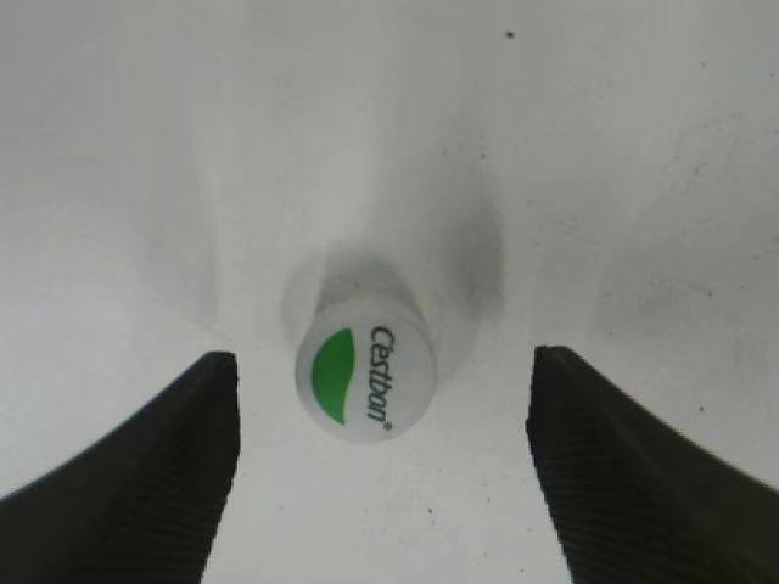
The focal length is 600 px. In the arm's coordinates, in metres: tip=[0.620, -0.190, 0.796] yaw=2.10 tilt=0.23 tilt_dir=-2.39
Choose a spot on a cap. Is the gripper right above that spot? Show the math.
Cap: at (365, 371)
Where the gripper would land: (387, 385)
Error right in the picture: about -0.004 m
Error up in the picture: about 0.003 m
Picture right, in the arm's axes = (cos(yaw), sin(yaw)) = (cos(2.10), sin(2.10)) = (-0.505, 0.863)
Picture up, in the arm's axes = (-sin(yaw), cos(yaw)) = (-0.863, -0.505)
Move = error right * picture right + error up * picture up = -0.004 * (-0.505, 0.863) + 0.003 * (-0.863, -0.505) = (-0.001, -0.005) m
Target = tip + move = (0.620, -0.190) + (-0.001, -0.005) = (0.619, -0.195) m
Distance to move = sqrt((-0.001)^2 + (-0.005)^2) = 0.005 m
Lined up (within 0.02 m)? 0.005 < 0.02, so yes
